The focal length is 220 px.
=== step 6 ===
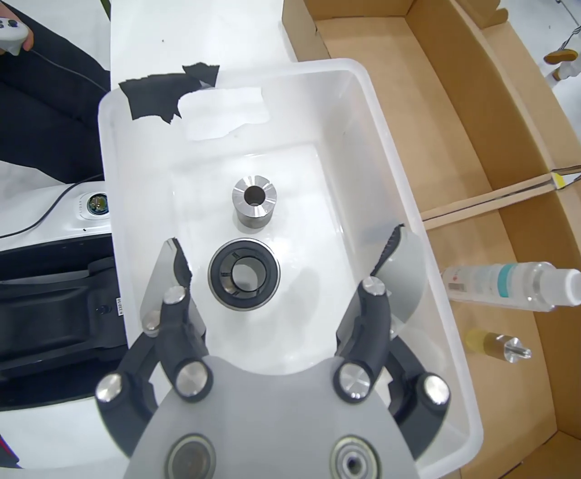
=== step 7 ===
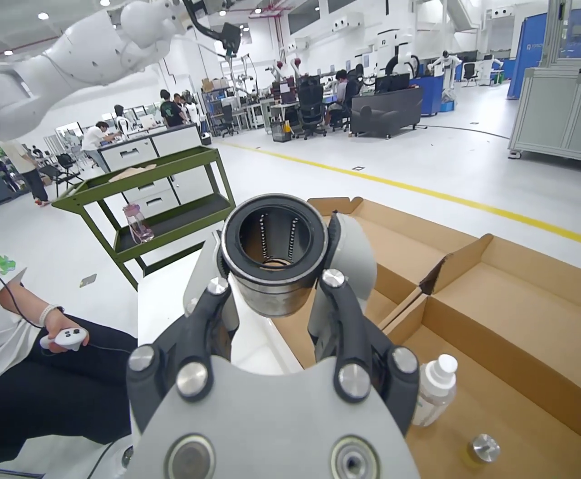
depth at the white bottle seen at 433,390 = 7.2 in.
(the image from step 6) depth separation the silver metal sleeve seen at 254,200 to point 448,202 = 2.8 in.
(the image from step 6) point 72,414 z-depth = 13.9 in.
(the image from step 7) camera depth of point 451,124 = 121.5 in.
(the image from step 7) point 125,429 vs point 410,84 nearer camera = Point 125,429.
